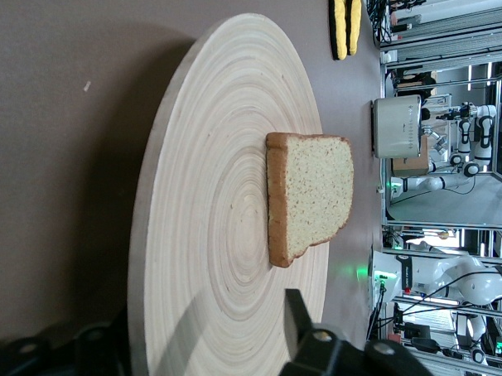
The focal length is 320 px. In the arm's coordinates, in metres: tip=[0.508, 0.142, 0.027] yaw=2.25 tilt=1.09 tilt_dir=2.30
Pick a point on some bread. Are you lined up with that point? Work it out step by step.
Bread: pixel (309, 168)
Where the gripper would land, going straight down: (195, 297)
Error right in the image ≈ 0.151 m
Error up in the image ≈ 0.067 m
Image right, in the arm's axes = (cos(yaw), sin(yaw)) = (cos(2.25), sin(2.25)) = (-0.628, 0.778)
Image up, in the arm's axes = (-sin(yaw), cos(yaw)) = (-0.778, -0.628)
Move = error right × image right + error up × image up = 0.151 × (-0.628, 0.778) + 0.067 × (-0.778, -0.628) = (-0.147, 0.075) m
New position = tip + move = (0.508, 0.142) + (-0.147, 0.075) = (0.361, 0.217) m
Distance to move = √((-0.147)² + 0.075²) = 0.165 m
Lined up (within 0.02 m)? 0.165 ≥ 0.02, so no
